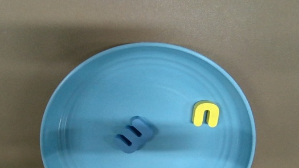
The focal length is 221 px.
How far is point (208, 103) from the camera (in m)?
0.205
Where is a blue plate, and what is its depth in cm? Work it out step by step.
Position in the image: (77, 102)
Opposite edges: (40, 137), (255, 137)
Apparent size = 255 - 40 = 215 px
True size ≈ 19.4 cm
Distance = focal length × true size / apparent size = 221 × 19.4 / 215 = 19.9 cm
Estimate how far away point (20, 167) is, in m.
0.233
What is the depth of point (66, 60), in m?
0.201
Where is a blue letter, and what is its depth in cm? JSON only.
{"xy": [135, 133], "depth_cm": 21.4}
